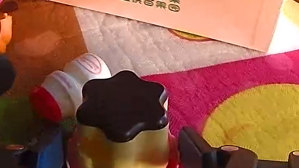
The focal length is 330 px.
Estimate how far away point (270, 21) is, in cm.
22.6
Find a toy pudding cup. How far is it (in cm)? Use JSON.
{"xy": [123, 141], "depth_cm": 10.9}
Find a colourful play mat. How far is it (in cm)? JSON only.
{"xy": [293, 118], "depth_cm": 18.8}
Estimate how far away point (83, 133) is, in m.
0.120
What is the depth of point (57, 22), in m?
0.269
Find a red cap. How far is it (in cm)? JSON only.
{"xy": [46, 104], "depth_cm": 16.8}
